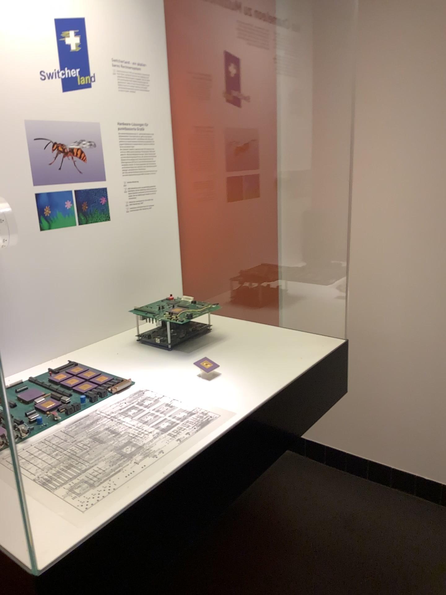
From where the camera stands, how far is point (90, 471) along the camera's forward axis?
2.56ft

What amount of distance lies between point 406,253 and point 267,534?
3.84 feet

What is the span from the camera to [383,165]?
5.93ft

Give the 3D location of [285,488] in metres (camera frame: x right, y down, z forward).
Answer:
(0.27, 0.83, 2.08)

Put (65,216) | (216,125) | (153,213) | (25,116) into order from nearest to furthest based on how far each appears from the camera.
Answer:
(25,116) → (65,216) → (153,213) → (216,125)

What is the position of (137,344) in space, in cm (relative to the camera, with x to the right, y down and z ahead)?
(-23, 14, 134)

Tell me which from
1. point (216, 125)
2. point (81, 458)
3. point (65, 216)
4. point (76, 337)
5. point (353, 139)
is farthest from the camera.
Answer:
point (353, 139)

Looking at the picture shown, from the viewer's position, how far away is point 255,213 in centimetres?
197

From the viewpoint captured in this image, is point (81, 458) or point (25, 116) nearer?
point (81, 458)

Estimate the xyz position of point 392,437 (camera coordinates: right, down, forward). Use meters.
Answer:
(0.71, 0.60, 2.03)

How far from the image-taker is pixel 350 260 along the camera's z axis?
6.43 feet

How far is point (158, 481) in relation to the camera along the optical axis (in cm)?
76

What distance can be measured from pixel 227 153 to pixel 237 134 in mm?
89

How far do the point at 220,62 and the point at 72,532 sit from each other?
5.00 feet

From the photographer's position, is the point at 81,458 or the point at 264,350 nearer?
the point at 81,458

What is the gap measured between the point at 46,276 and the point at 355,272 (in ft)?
4.04

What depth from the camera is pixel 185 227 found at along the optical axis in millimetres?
1641

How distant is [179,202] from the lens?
1591 millimetres

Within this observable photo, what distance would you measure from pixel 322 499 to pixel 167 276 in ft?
3.81

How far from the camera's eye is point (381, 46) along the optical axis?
171 cm

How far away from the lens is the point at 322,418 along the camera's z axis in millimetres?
2205

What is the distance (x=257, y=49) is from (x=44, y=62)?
3.19ft
